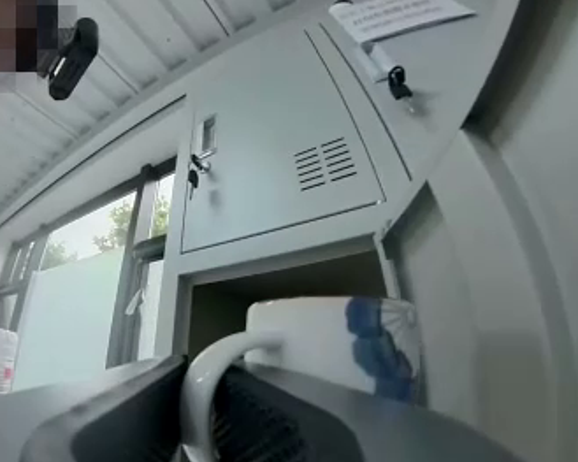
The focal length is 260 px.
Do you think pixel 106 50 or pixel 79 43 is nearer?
pixel 79 43

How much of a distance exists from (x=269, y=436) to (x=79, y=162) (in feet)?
7.425

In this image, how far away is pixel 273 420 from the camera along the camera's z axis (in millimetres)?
74

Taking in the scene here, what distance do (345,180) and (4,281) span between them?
12.693 ft

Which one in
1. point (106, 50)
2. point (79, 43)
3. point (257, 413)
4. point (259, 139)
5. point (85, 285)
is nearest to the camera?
point (257, 413)

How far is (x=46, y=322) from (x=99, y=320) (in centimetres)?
78.1

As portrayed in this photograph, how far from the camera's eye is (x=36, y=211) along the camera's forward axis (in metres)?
1.820

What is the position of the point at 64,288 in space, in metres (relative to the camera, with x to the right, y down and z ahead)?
(-1.659, 0.477, 1.510)

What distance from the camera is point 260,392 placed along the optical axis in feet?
0.267

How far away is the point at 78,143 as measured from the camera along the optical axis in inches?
60.27

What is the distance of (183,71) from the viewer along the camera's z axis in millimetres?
1314

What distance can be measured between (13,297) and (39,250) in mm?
629

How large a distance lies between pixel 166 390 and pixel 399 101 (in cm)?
36.4

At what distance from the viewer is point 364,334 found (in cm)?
11.3

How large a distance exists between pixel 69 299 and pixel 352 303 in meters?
2.097

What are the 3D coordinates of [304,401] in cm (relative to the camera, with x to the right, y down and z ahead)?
(0.7, 5.3, 7.8)

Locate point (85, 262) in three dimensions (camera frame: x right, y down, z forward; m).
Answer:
(-1.447, 0.252, 1.535)

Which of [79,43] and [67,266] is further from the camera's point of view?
[67,266]

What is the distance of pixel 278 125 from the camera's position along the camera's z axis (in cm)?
37.4

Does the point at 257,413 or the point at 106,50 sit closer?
the point at 257,413

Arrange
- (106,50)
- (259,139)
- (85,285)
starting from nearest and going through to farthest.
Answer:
(259,139)
(106,50)
(85,285)

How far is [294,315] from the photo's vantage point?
0.115 meters

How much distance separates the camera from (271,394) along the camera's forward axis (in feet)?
0.265
